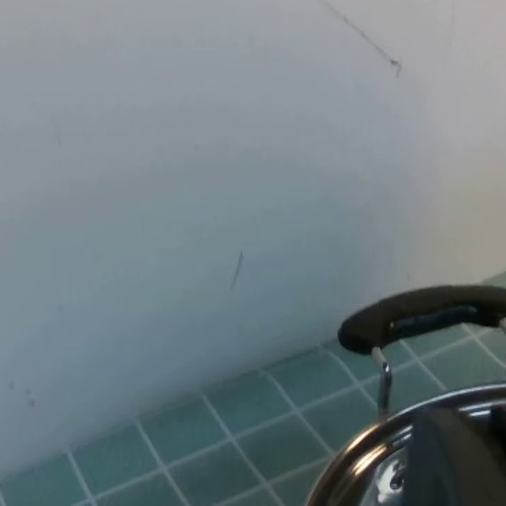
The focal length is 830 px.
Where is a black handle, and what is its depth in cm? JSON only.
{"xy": [429, 308], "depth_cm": 40.7}
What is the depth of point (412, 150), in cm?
59.9
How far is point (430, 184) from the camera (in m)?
0.627
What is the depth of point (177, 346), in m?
0.601
